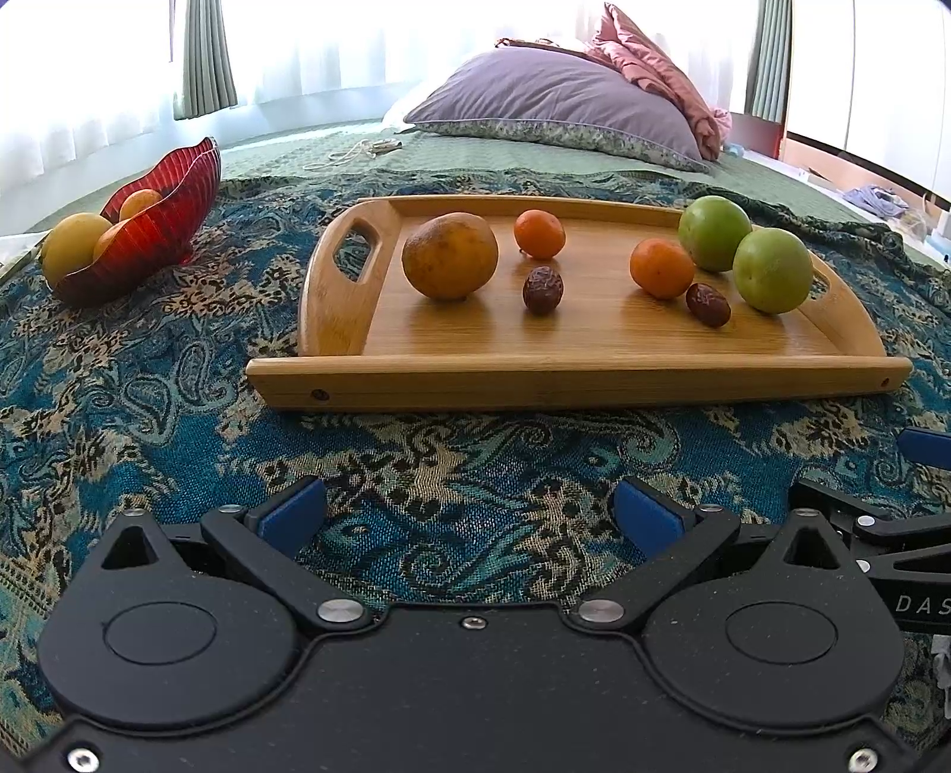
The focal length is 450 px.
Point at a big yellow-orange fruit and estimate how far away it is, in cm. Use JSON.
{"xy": [450, 256], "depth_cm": 21.4}
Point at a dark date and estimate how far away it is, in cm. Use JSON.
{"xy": [542, 290], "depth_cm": 22.2}
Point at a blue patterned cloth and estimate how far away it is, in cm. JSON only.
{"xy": [178, 369], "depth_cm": 20.5}
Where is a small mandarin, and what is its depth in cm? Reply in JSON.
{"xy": [539, 233], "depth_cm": 27.5}
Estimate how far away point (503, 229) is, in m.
0.335
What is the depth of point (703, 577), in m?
0.071
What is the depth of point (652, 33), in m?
1.195
